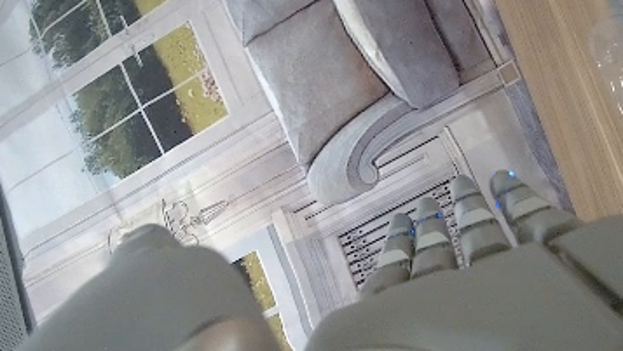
Which is closer: the surface at (491, 105), the surface at (278, 278)?
A) the surface at (491, 105)
B) the surface at (278, 278)
Answer:
A) the surface at (491, 105)
Which is closer: the surface at (512, 145), the surface at (259, 233)?
A) the surface at (512, 145)
B) the surface at (259, 233)
Answer:
A) the surface at (512, 145)
For this image, determine the depth of the surface at (53, 145).
A) 17.5 centimeters
B) 71.1 centimeters
C) 35.2 centimeters
D) 8.7 centimeters
Answer:
B) 71.1 centimeters
distance from camera to the surface at (60, 294)?
A) 111.2 centimeters
B) 44.5 centimeters
C) 70.4 centimeters
Answer:
C) 70.4 centimeters
From this vantage point, how far off is the surface at (91, 173)?
A) 69.6 centimeters
B) 48.4 centimeters
Answer:
A) 69.6 centimeters
How far is the surface at (91, 173) away from the surface at (53, 145)?
A) 4.3 centimeters
B) 14.9 centimeters
C) 2.3 centimeters
D) 8.0 centimeters
Answer:
D) 8.0 centimeters
